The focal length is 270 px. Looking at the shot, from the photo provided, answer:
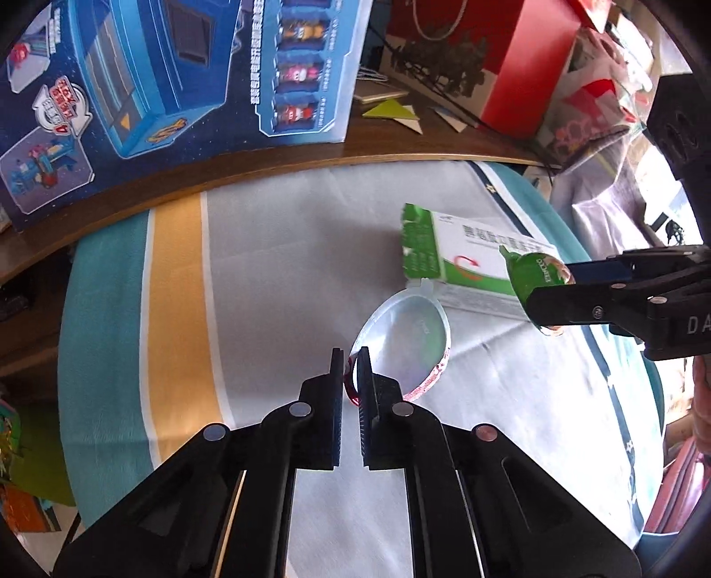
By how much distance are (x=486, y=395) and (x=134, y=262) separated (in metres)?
0.276

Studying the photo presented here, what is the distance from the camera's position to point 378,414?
0.257 feet

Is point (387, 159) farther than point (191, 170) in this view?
Yes

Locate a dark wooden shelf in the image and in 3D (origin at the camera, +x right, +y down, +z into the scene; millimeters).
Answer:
(400, 147), at (59, -155, 266)

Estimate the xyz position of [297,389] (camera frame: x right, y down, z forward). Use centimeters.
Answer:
(-2.8, 5.6, 14.4)

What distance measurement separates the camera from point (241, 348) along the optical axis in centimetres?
15.1

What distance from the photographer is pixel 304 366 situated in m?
0.152

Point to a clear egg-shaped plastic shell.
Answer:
(407, 340)

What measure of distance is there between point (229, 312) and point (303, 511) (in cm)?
12.8

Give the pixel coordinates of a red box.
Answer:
[529,67]

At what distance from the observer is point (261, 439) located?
64 mm

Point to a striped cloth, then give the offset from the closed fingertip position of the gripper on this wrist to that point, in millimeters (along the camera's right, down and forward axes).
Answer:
[267,267], offset (-55, -50, 54)

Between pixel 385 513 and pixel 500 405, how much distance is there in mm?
103

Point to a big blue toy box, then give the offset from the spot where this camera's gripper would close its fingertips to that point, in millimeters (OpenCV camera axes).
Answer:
(178, 89), offset (-131, -190, 8)

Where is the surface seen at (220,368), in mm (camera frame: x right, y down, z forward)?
(-73, 46, 141)

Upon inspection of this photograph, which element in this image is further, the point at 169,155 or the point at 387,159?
the point at 387,159

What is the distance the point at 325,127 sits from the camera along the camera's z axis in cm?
22.7

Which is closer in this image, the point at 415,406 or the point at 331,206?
the point at 415,406

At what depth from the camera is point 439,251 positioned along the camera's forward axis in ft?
0.562

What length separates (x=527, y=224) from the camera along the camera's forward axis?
26.8cm

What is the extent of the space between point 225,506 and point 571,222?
59.8cm

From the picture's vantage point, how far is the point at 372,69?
49.8 centimetres
